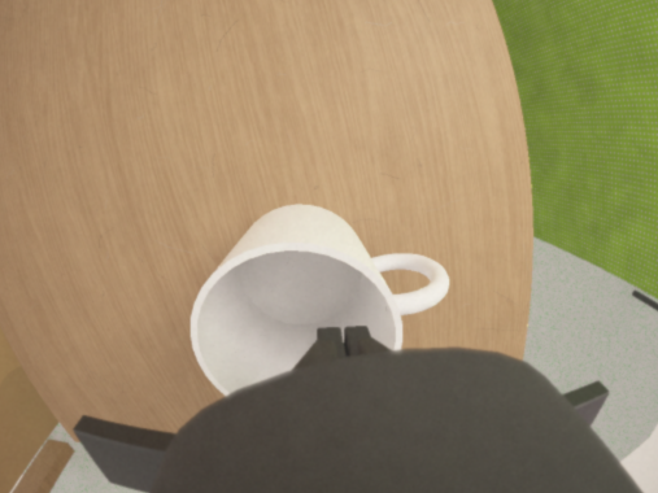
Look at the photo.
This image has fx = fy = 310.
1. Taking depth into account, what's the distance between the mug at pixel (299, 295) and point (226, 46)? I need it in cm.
18 centimeters.
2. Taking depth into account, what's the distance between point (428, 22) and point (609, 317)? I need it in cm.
215 centimeters.
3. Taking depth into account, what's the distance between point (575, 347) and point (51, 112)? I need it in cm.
221 centimeters.
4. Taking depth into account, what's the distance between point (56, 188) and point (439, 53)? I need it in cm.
32 centimeters.
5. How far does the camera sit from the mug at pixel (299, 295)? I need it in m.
0.22 meters.
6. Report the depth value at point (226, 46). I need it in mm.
169 millimeters.
